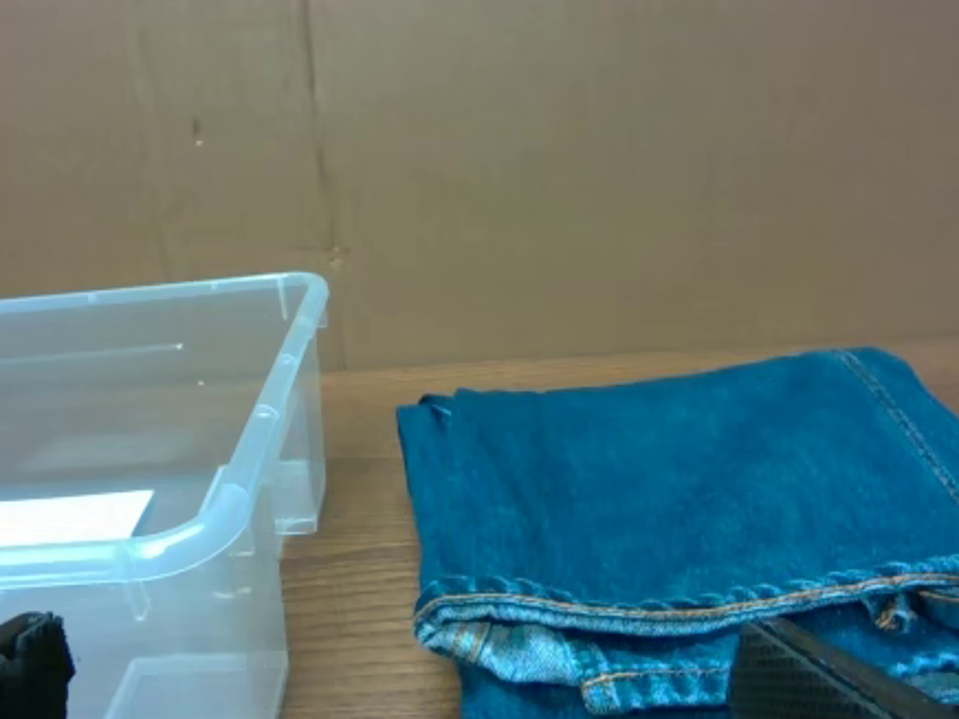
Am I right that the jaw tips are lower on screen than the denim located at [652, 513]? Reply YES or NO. YES.
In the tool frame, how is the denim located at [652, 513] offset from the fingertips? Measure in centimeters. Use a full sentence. It's 11.8 cm to the right, 12.0 cm down and 21.2 cm forward in the gripper's frame.
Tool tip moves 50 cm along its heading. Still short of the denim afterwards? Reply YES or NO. NO.
